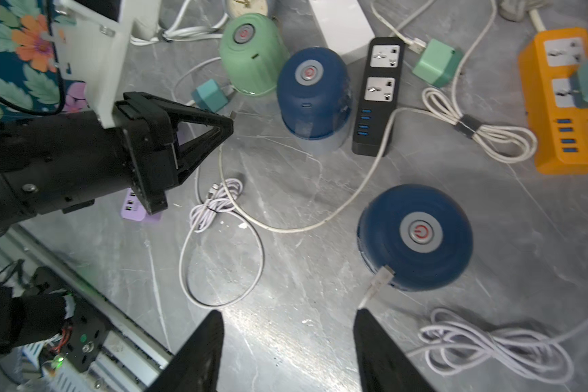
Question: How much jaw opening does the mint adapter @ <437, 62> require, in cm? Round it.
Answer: 5 cm

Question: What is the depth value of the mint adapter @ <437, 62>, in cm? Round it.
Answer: 29 cm

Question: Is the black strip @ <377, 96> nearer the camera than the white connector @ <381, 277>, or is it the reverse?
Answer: The white connector

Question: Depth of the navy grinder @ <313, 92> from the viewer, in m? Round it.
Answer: 0.23 m

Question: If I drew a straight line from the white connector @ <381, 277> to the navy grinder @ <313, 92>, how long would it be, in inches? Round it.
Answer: 7 in

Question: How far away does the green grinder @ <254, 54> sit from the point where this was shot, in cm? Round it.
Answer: 27 cm

